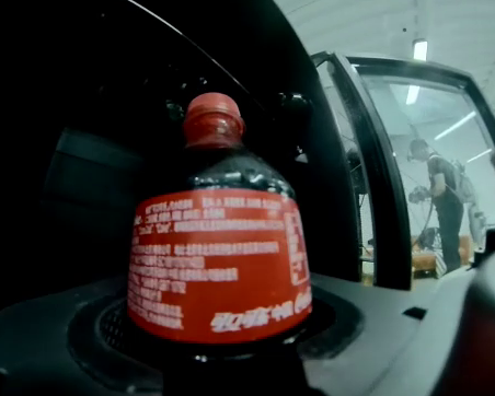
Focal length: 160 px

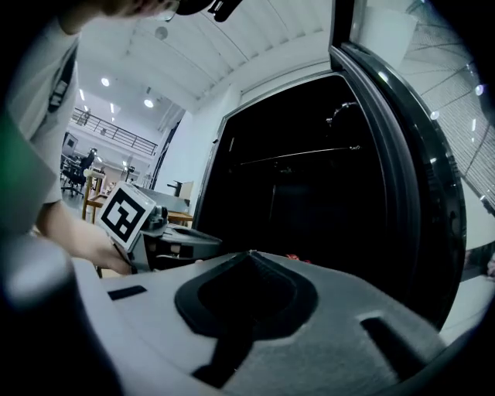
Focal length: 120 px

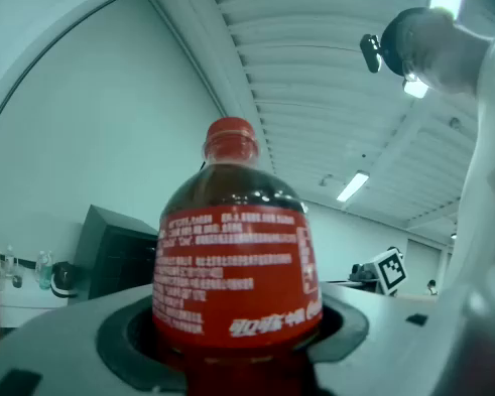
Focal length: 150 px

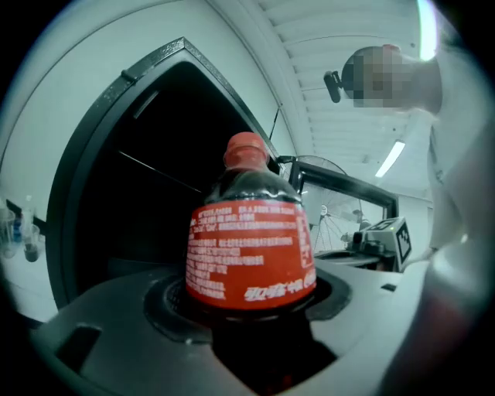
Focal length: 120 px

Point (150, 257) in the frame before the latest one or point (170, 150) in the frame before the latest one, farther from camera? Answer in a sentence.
Checking point (150, 257) in the frame before the latest one against point (170, 150) in the frame before the latest one, the farther from the camera turns out to be point (170, 150) in the frame before the latest one.
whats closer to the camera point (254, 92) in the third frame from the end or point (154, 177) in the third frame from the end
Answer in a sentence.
Comparing point (254, 92) in the third frame from the end with point (154, 177) in the third frame from the end, the nearer to the camera is point (254, 92) in the third frame from the end.
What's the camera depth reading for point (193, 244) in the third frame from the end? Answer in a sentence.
The z-distance from the camera to point (193, 244) in the third frame from the end is 155 mm.
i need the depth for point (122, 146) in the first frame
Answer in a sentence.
The camera depth at point (122, 146) in the first frame is 231 mm.
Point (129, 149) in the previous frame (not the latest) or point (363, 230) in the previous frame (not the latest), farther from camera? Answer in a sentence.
Comparing point (363, 230) in the previous frame (not the latest) and point (129, 149) in the previous frame (not the latest), the more distant object is point (363, 230) in the previous frame (not the latest).
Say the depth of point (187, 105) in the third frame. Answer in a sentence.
The z-distance from the camera to point (187, 105) in the third frame is 1291 mm.
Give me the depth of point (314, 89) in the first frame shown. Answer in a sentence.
The estimated depth of point (314, 89) in the first frame shown from the camera is 233 mm.
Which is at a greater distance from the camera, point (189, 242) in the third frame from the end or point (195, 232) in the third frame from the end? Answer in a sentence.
Of point (189, 242) in the third frame from the end and point (195, 232) in the third frame from the end, the one farther from the camera is point (195, 232) in the third frame from the end.
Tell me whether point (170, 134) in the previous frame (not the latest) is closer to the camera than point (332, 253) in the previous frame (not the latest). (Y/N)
Y
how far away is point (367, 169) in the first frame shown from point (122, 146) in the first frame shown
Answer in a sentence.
In the real scene, point (122, 146) in the first frame shown and point (367, 169) in the first frame shown are separated by 375 mm, point to point.
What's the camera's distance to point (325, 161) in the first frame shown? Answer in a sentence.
The camera depth at point (325, 161) in the first frame shown is 217 mm.
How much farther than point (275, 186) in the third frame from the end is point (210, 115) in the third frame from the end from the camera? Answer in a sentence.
From the viewpoint, point (210, 115) in the third frame from the end is farther than point (275, 186) in the third frame from the end by approximately 892 mm.
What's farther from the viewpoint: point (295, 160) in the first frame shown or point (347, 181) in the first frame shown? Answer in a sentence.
As for point (295, 160) in the first frame shown and point (347, 181) in the first frame shown, the farther away is point (295, 160) in the first frame shown.
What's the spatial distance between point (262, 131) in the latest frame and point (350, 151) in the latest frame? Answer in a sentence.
The distance separating point (262, 131) in the latest frame and point (350, 151) in the latest frame is roughly 2955 mm.
